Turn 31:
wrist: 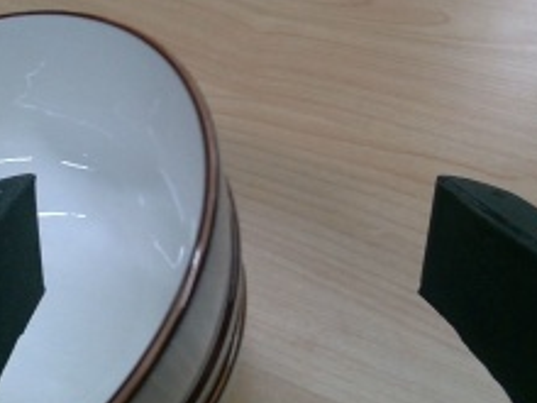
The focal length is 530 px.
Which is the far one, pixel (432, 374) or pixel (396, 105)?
pixel (396, 105)
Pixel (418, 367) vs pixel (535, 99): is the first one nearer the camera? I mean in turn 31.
yes
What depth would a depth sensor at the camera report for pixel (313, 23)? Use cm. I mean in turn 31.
approx. 29.8 centimeters
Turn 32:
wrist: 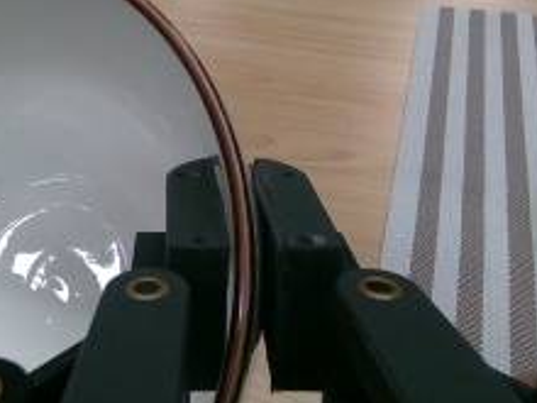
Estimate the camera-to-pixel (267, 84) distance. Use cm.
approx. 38.6 centimeters
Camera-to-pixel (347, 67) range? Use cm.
approx. 40.0 centimeters
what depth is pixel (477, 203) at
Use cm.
approx. 31.3 centimeters
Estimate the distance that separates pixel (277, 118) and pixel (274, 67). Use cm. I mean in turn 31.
approx. 3.5 centimeters
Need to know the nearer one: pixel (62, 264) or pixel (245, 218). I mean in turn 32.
pixel (245, 218)
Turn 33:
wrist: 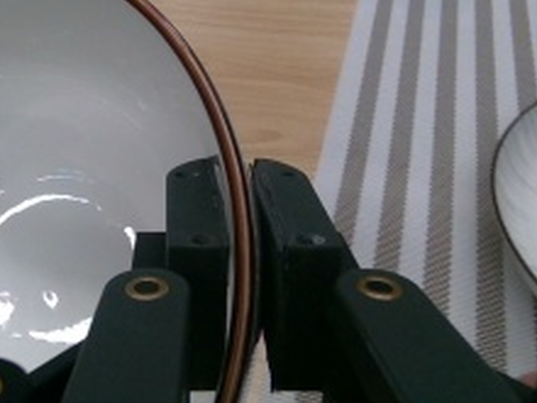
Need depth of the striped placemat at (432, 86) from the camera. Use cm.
approx. 34.9 centimeters
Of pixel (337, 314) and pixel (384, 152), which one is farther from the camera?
pixel (384, 152)
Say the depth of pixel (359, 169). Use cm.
approx. 30.7 centimeters
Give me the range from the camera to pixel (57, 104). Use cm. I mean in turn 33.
approx. 15.5 centimeters
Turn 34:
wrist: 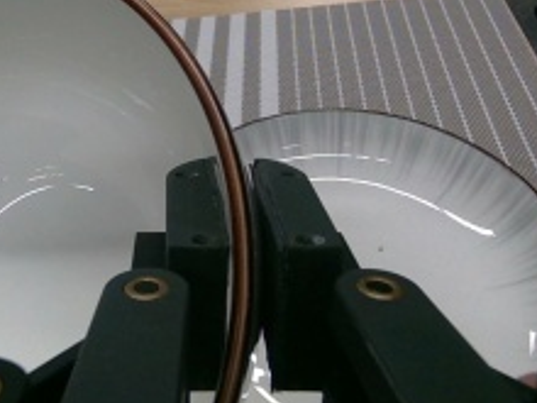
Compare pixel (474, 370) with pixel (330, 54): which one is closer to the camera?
pixel (474, 370)
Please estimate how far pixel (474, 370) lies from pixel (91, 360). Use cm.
approx. 4.1 centimeters
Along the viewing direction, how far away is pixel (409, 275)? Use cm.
approx. 24.5 centimeters
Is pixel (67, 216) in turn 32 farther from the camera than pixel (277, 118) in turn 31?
no
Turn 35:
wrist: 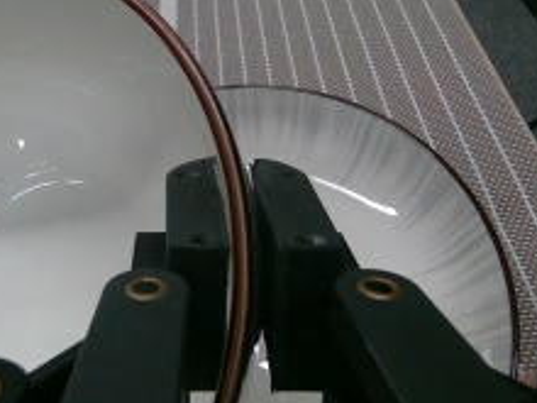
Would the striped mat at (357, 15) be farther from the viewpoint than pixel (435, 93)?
yes
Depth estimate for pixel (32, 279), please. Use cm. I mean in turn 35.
approx. 16.4 centimeters
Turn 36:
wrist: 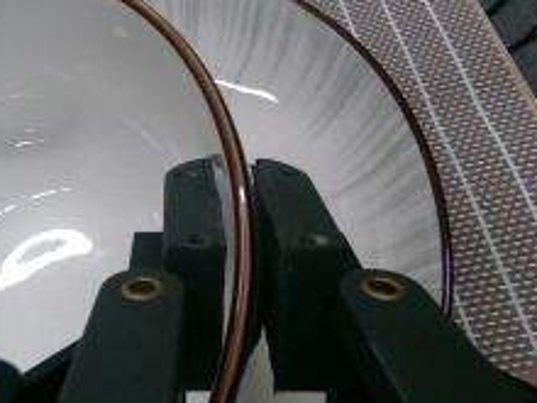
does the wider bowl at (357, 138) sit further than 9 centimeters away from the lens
yes
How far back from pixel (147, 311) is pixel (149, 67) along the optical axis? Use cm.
approx. 5.6 centimeters
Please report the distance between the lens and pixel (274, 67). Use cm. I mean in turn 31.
approx. 28.0 centimeters
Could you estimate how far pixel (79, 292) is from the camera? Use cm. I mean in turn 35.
approx. 16.2 centimeters
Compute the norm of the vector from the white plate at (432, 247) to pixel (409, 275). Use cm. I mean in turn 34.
approx. 1.8 centimeters
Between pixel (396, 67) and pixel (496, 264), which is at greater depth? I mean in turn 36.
pixel (396, 67)
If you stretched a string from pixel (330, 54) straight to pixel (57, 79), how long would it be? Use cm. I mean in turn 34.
approx. 23.9 centimeters
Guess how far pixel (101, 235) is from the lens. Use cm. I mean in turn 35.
approx. 16.2 centimeters
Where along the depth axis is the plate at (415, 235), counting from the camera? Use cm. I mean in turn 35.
approx. 20.3 centimeters
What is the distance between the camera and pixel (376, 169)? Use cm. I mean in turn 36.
approx. 13.4 centimeters
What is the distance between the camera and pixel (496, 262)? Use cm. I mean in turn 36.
approx. 14.4 centimeters
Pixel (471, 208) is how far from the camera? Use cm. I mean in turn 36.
approx. 15.1 centimeters
